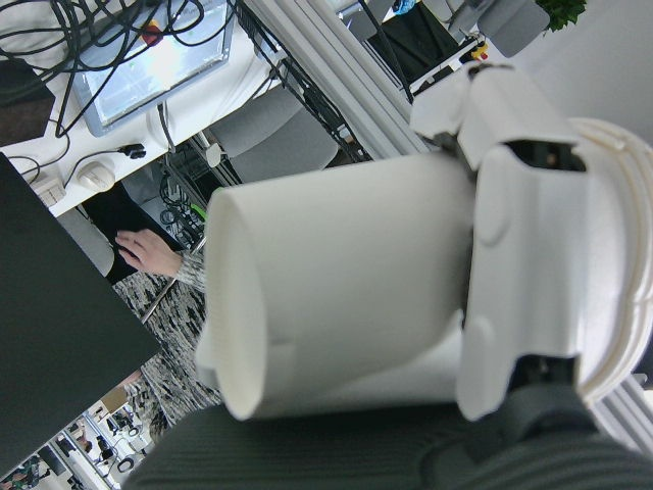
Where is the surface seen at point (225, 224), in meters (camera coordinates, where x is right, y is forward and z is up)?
(-0.024, 0.110, 0.006)

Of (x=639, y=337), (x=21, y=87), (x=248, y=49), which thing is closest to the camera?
(x=639, y=337)

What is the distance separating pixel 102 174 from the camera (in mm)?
971

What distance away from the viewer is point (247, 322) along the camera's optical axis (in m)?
0.105

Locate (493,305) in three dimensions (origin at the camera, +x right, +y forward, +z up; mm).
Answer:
(30, 85, -10)

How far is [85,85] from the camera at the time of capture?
67.1 centimetres

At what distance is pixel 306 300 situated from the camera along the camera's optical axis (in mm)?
92

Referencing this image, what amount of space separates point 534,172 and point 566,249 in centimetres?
1.4

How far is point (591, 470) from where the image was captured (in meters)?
0.063

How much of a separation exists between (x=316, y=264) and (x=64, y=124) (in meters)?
0.819

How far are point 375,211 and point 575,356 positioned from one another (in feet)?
0.146

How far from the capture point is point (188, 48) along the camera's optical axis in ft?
2.568

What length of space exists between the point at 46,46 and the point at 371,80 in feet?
1.390

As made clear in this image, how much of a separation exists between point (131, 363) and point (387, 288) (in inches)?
20.66

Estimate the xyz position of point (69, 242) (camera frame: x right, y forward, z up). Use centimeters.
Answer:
(-30.6, 56.1, 0.7)

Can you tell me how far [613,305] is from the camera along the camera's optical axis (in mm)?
86

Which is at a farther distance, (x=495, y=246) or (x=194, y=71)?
(x=194, y=71)

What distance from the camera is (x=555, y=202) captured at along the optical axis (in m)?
0.078

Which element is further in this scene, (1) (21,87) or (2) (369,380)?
(1) (21,87)

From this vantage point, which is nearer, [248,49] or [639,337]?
[639,337]

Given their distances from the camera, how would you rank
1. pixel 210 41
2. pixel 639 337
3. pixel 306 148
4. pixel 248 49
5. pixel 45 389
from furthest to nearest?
1. pixel 306 148
2. pixel 248 49
3. pixel 210 41
4. pixel 45 389
5. pixel 639 337

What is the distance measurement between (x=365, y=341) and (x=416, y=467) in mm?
24

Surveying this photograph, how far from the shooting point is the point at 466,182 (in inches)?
4.02
